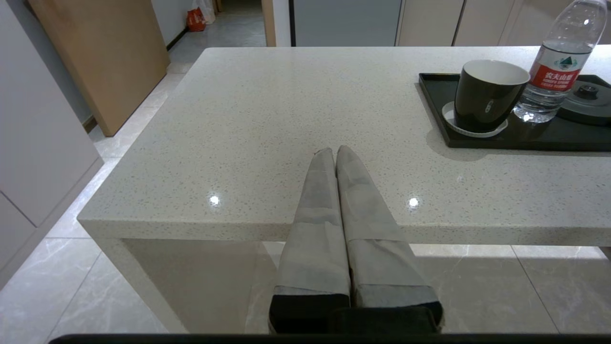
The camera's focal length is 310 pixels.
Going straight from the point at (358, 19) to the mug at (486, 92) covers 156 centimetres.
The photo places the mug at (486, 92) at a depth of 44 centimetres.
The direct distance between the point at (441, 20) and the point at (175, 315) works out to 199 centimetres.
